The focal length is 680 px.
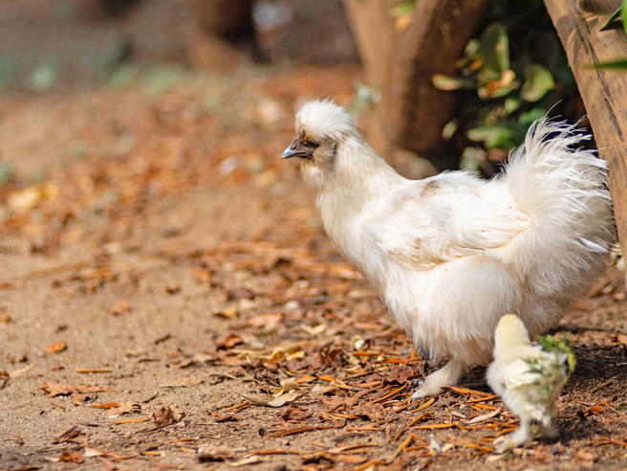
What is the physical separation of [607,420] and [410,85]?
2321 millimetres

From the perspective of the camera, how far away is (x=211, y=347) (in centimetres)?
371

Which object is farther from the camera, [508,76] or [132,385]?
[508,76]

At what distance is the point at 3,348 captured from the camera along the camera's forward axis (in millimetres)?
3717

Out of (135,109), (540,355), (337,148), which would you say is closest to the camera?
(540,355)

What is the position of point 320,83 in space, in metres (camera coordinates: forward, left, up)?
(8.07, -0.09, 1.81)

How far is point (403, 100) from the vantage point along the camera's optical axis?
4.25 meters

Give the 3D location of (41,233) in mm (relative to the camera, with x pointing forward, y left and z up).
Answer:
(5392, 2147, 20)

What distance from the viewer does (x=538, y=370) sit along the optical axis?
2.20 metres

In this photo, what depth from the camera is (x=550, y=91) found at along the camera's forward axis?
3.79 metres

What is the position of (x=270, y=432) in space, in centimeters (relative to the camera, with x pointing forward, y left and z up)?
(268, 17, -77)

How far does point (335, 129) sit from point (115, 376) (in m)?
1.62

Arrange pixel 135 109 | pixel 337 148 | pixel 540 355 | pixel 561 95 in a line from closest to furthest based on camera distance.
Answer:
pixel 540 355
pixel 337 148
pixel 561 95
pixel 135 109

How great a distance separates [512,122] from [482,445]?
210 cm

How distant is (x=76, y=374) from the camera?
11.2 ft

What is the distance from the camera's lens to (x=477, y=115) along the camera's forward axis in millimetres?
4328

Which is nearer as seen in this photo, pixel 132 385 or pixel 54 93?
pixel 132 385

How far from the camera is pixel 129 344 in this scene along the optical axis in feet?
12.4

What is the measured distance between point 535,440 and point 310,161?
5.22ft

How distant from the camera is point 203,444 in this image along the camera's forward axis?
259 centimetres

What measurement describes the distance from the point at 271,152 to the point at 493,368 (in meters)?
4.38

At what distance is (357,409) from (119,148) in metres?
4.62

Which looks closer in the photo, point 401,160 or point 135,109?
point 401,160
